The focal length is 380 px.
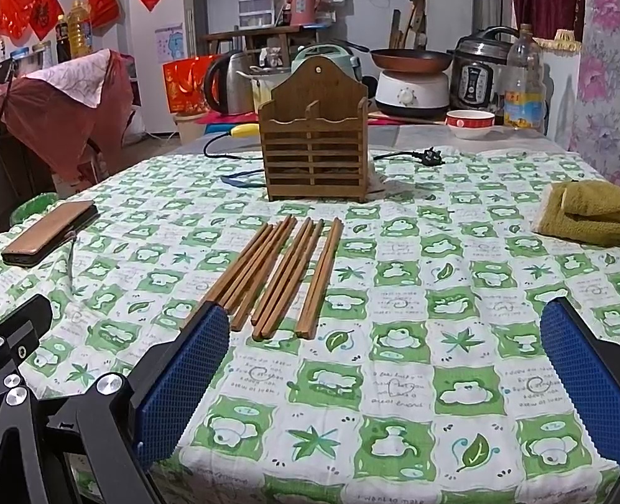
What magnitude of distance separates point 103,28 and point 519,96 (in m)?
3.18

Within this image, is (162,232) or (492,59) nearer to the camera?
(162,232)

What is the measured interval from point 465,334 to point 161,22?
2821 millimetres

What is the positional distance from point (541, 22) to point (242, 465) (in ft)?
4.17

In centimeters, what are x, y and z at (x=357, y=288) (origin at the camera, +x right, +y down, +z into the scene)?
(4.2, 3.3, 34.6)

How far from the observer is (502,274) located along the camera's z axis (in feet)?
1.09

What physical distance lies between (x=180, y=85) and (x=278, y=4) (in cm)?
83.3

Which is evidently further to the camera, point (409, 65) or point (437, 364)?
point (409, 65)

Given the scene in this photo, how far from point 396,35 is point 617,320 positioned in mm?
2527

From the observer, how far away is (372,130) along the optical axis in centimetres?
97.2

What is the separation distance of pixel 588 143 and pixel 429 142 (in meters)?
0.38

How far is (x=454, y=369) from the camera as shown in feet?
0.80

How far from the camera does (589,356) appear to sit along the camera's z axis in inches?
2.80

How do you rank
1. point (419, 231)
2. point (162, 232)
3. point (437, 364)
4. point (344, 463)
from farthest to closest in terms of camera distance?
point (162, 232)
point (419, 231)
point (437, 364)
point (344, 463)

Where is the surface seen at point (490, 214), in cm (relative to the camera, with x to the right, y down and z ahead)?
(22.7, -4.4, 44.6)

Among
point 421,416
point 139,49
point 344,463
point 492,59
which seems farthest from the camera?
point 139,49

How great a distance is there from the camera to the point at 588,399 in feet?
0.23

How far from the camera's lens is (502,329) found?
267 mm

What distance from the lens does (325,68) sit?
1.641ft

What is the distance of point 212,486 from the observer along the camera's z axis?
0.19 m

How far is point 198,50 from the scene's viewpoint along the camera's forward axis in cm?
242.9

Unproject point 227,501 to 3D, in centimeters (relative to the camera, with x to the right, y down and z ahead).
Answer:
(-5.6, 14.8, 19.0)

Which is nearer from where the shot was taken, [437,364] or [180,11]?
[437,364]
